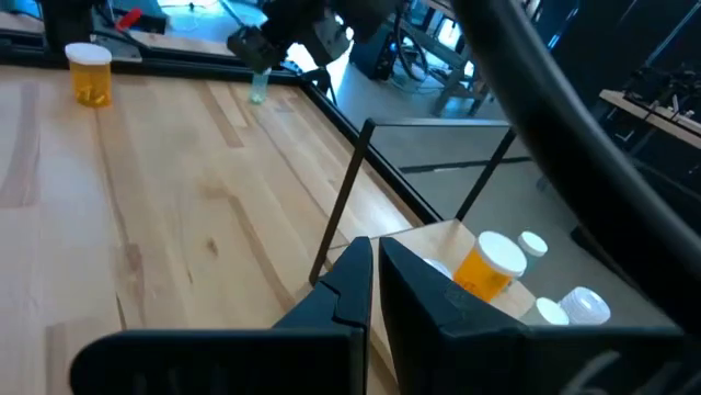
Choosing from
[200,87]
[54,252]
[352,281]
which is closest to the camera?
[352,281]

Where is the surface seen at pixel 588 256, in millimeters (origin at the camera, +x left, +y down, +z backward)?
(-1569, 383, -2318)

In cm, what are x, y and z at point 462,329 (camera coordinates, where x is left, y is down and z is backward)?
(-1.8, 2.1, -5.7)

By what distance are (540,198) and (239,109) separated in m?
2.76

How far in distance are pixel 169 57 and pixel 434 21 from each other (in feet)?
11.85

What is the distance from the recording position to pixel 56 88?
45.9 cm

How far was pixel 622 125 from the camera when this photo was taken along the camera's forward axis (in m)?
2.45

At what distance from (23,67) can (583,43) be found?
446.0 cm

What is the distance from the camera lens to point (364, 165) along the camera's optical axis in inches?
22.27

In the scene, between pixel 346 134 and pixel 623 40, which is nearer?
pixel 346 134

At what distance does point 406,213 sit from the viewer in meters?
0.50

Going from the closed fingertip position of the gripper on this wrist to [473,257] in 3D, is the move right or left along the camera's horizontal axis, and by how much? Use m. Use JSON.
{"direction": "right", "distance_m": 0.098}

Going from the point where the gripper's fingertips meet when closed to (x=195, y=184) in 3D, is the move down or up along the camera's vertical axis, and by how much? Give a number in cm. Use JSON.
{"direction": "up", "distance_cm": 3.3}

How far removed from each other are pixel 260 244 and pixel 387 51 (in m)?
3.53

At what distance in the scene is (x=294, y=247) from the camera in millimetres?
383

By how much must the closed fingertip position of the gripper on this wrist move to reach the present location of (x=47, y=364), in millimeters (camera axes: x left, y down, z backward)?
(208, 91, -123)

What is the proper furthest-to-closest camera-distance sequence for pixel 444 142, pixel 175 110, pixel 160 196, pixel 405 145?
1. pixel 444 142
2. pixel 405 145
3. pixel 175 110
4. pixel 160 196

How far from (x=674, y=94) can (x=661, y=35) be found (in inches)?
46.12

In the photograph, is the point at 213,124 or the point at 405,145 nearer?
the point at 213,124

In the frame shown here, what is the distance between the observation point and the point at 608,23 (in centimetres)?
342.0

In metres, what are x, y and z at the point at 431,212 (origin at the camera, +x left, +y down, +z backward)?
(-0.112, 0.020, -0.489)

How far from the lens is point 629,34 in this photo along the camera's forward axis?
3.28 meters

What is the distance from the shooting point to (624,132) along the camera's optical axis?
7.989ft

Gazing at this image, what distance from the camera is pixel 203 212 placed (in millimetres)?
379

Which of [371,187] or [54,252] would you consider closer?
[54,252]

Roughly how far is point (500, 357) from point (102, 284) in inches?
12.91

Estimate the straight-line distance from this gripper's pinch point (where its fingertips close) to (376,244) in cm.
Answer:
23.8
